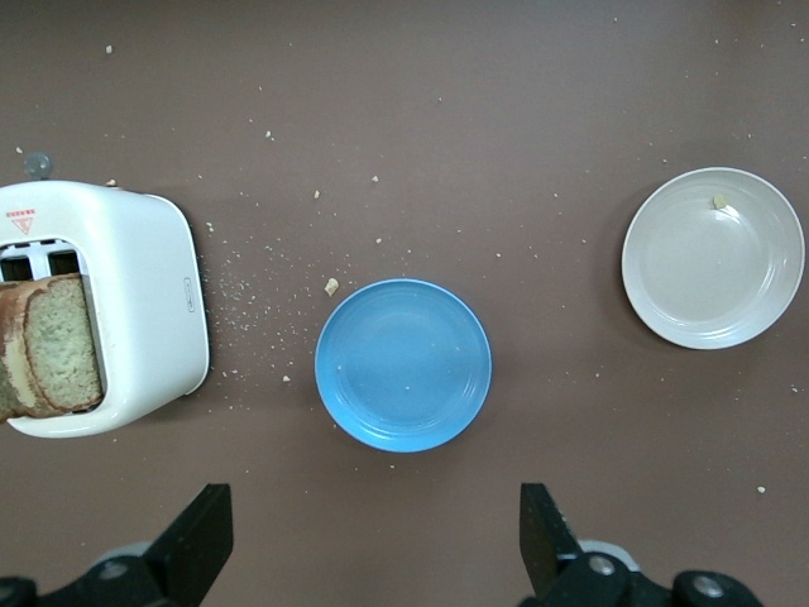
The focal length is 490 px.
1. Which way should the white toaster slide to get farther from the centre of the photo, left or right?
Left
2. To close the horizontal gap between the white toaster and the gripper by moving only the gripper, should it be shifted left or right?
Left
